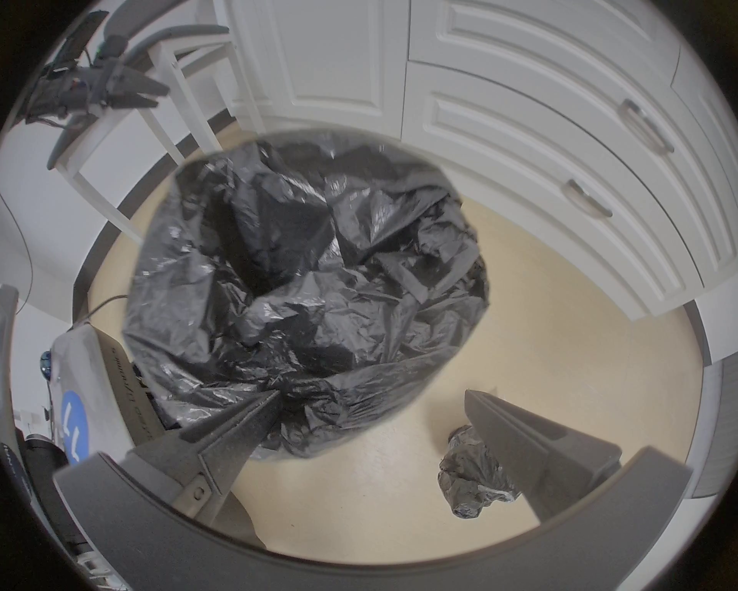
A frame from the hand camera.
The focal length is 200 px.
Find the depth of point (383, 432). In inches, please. 10.4 inches.
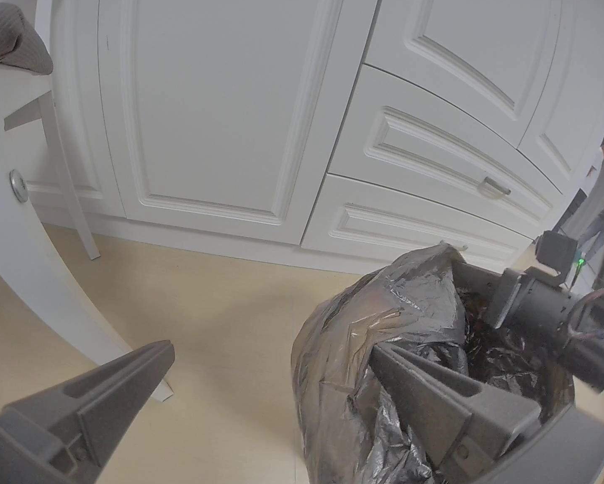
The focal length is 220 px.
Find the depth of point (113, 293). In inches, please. 13.5 inches.
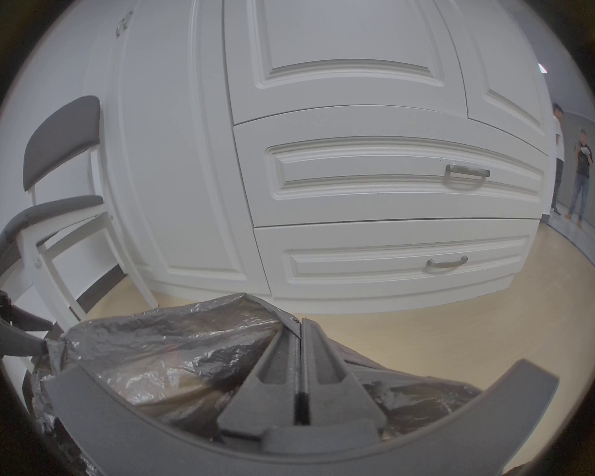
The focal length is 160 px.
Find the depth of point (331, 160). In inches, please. 8.9 inches.
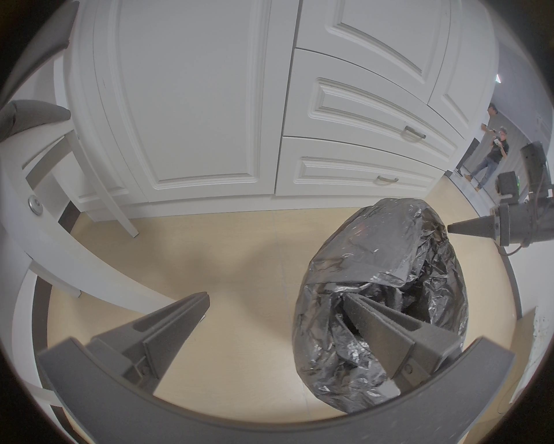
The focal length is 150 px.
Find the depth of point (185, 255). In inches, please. 15.2 inches.
